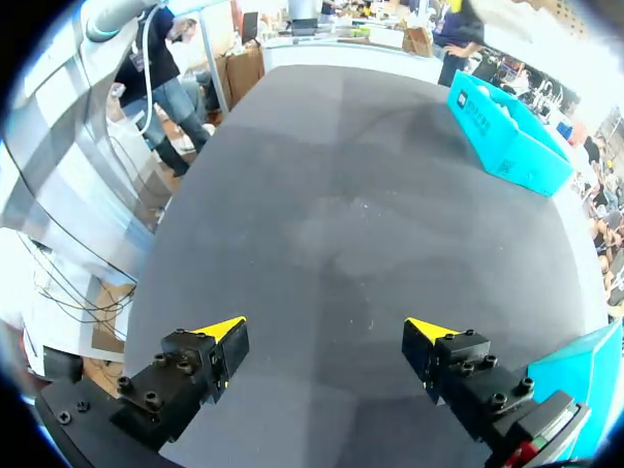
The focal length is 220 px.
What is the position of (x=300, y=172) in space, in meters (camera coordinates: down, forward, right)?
(-0.106, 0.360, -0.021)

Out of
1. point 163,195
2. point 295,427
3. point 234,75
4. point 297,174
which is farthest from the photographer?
point 234,75

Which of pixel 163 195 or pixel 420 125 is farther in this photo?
pixel 163 195

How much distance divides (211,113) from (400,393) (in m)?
2.567

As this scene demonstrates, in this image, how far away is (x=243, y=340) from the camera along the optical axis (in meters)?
0.097

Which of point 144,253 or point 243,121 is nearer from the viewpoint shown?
point 243,121

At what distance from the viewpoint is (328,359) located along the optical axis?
0.713ft

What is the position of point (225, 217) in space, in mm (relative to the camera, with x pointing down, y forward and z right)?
(-26, 319, -134)

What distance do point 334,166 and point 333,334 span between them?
0.268 meters

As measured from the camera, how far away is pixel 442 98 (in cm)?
56.0

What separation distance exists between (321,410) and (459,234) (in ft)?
1.052

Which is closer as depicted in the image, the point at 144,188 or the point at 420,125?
the point at 420,125

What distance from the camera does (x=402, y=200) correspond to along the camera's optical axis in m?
0.323

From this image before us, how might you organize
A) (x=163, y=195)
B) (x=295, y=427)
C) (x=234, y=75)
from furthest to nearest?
1. (x=234, y=75)
2. (x=163, y=195)
3. (x=295, y=427)

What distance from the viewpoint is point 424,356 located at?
0.074 metres

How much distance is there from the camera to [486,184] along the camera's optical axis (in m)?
0.347

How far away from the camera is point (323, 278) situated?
26.7 cm

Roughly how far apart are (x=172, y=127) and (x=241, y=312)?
2.475 metres

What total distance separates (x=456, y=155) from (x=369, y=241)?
0.325 metres

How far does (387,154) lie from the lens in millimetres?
381

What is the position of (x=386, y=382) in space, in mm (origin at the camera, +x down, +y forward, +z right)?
(172, 197, 84)

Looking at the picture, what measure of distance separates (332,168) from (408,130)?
237mm

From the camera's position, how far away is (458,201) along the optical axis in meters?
0.322
